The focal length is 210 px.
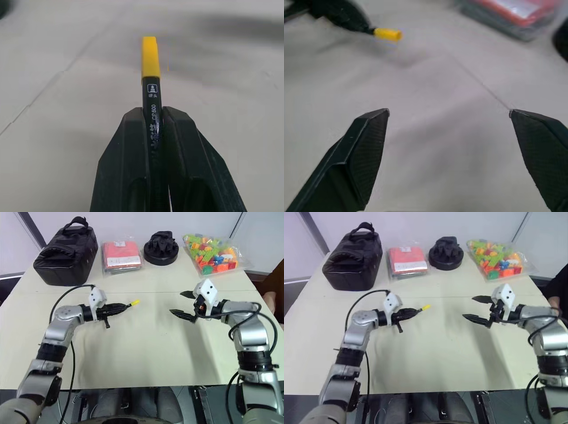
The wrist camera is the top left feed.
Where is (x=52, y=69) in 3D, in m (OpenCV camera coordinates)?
(-0.106, -0.043, 0.248)

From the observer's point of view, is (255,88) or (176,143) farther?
(255,88)

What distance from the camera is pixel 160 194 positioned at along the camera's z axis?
7.2 cm

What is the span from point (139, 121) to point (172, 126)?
12mm

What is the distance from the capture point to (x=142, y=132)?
7.2 centimetres

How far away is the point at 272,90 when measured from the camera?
0.684 ft

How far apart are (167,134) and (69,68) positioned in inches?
7.91

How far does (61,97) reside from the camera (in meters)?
0.215

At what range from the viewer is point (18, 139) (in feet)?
0.590

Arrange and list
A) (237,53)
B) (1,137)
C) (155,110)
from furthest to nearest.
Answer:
(237,53), (1,137), (155,110)

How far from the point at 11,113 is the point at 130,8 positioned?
0.845 ft

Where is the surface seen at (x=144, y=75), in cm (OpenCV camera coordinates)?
(0.1, -1.6, 10.8)

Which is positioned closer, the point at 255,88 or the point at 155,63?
the point at 155,63

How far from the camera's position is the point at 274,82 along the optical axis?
21.6cm

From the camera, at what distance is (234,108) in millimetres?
194

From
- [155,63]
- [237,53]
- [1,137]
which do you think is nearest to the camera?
[155,63]

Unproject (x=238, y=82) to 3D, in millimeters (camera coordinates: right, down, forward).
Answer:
(97, -24, 218)

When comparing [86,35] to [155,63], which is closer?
[155,63]

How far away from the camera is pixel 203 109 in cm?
19.4

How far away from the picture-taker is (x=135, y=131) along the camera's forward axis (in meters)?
0.072

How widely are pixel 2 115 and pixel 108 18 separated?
0.716 ft

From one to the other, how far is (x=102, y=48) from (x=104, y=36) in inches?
1.28

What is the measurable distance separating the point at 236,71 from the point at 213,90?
41 millimetres
